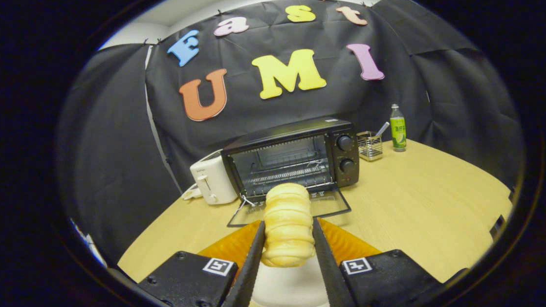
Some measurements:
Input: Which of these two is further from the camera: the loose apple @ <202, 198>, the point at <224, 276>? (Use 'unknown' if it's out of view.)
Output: unknown
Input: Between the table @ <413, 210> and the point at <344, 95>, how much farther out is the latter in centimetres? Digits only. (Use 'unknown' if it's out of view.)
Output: 49.6
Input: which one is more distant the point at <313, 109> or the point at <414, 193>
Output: point at <313, 109>
